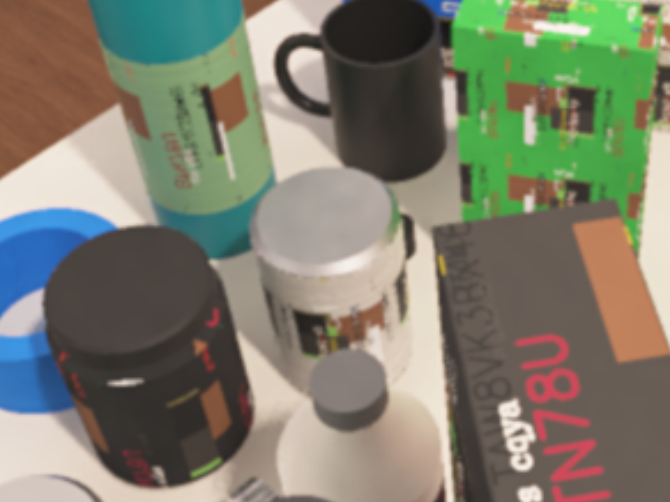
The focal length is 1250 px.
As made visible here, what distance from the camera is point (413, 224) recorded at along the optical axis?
2.375 feet

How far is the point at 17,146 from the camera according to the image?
2.280 metres

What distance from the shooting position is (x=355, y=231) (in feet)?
1.985

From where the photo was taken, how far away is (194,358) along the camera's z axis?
1.922 feet

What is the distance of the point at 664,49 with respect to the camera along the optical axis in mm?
735
